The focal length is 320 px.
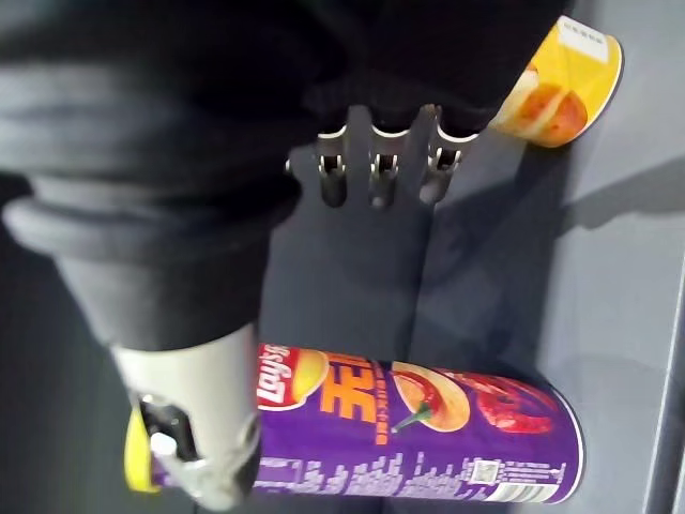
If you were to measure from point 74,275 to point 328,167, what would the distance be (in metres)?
0.118

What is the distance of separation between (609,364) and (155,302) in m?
0.215

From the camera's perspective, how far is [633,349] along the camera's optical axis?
16.1 centimetres

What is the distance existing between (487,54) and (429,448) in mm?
154

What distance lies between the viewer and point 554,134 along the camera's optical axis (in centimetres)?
20.8

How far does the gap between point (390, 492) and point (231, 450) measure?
10.6 cm

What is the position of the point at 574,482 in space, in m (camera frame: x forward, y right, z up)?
(0.169, 0.128, -0.113)

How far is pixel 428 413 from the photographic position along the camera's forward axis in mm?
156

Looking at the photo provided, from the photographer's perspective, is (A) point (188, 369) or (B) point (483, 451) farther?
(B) point (483, 451)

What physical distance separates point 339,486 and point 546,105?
0.236 metres

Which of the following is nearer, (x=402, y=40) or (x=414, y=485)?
(x=402, y=40)

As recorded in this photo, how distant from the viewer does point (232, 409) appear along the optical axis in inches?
3.02

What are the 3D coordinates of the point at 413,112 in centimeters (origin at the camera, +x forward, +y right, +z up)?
(11.5, 2.8, 5.5)

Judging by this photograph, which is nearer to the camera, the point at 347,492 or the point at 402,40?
the point at 402,40

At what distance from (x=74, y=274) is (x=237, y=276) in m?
0.026

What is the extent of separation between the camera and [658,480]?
142 mm

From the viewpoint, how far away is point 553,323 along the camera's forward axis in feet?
0.666

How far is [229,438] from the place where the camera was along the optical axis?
8.0 cm

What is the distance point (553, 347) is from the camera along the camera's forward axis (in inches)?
7.88

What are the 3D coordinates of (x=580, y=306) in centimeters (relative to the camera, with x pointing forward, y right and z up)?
(19.0, 14.5, -2.2)

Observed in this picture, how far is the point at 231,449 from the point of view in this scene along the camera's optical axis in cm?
8.2
